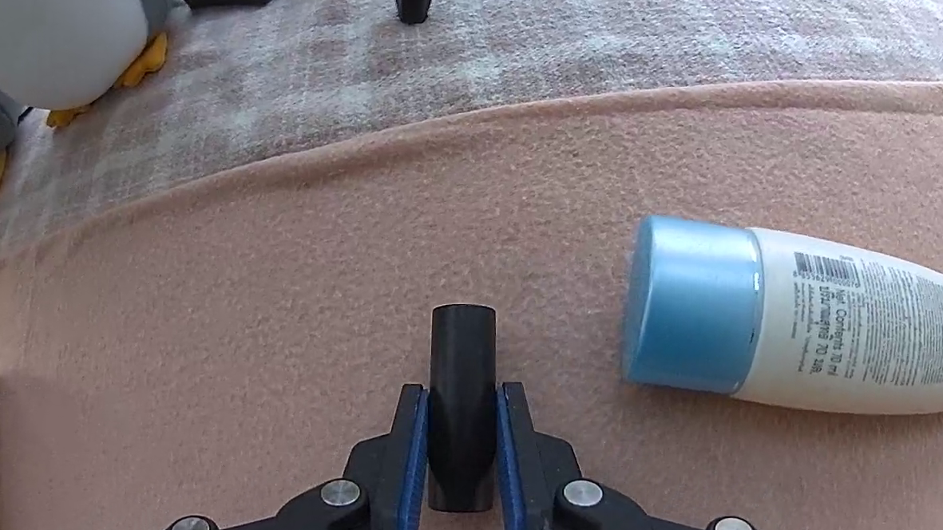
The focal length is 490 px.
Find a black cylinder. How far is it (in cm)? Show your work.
Position in the image: (460, 399)
Opposite edges: (462, 304), (462, 512)
Apparent size = 512 - 304 = 208 px
Physical size ≈ 5.2 cm
Depth = focal length × physical size / apparent size = 490 × 5.2 / 208 = 12.2 cm
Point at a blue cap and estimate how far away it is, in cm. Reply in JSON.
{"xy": [695, 287], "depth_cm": 10.4}
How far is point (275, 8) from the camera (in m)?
0.214
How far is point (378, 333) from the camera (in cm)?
14.5
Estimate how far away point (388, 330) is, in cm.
14.4
